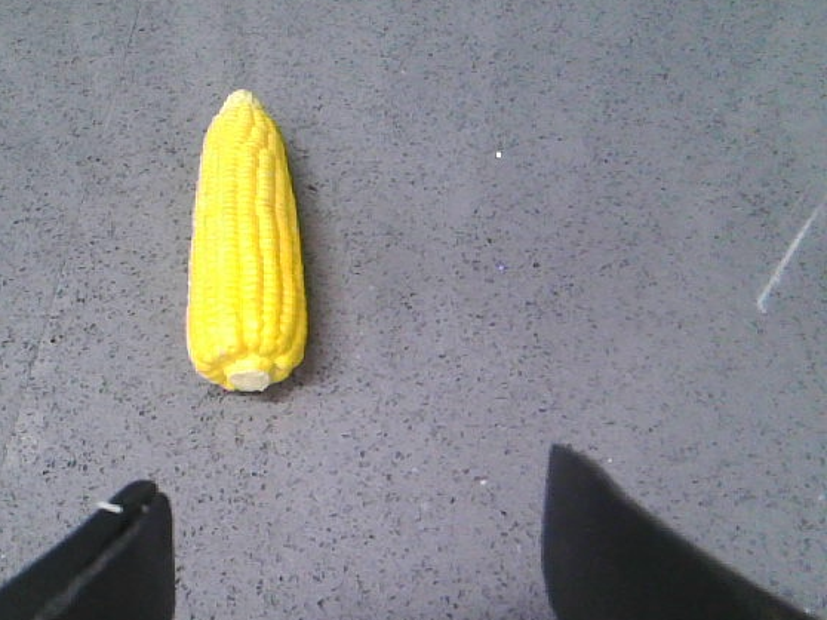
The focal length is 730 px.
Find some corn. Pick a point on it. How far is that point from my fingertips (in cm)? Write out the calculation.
Where the fingertips would meet: at (366, 528), depth ≈ 11.7 cm
Corn: at (245, 272), depth ≈ 30.8 cm
Forward = object depth - fingertip depth = 30.8 - 11.7 = 19.1 cm
Right of the fingertips ≈ -4.6 cm
Down from the fingertips ≈ -5.6 cm
Straight-line distance = √(forward² + right² + down²) = √(19.1² + (-4.6)² + (-5.6)²) = 20.4 cm
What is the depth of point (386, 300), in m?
0.353
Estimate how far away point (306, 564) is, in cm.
28.2
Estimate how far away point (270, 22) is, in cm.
48.5
